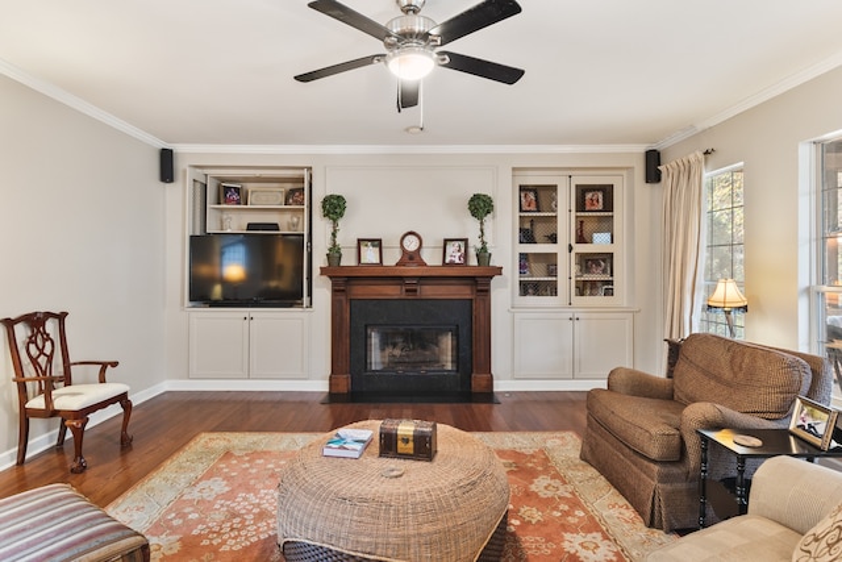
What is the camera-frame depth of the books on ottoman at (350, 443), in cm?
203.7
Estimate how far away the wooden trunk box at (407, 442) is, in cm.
196.6
